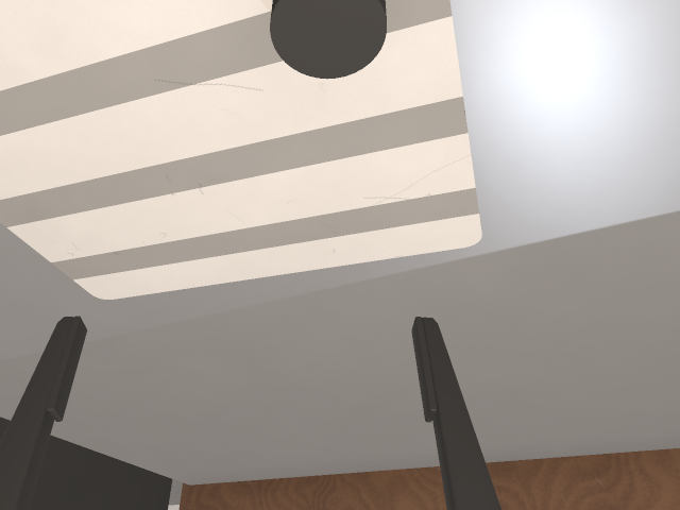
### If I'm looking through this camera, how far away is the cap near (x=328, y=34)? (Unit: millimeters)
Approximately 167 mm

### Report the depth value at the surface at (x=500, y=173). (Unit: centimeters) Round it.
Approximately 24 cm

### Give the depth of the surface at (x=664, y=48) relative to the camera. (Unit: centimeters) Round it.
Approximately 19 cm

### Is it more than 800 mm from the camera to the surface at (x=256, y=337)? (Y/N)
N

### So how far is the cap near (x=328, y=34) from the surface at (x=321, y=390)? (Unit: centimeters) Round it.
Approximately 33 cm

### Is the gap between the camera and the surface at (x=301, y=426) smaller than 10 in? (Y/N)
N

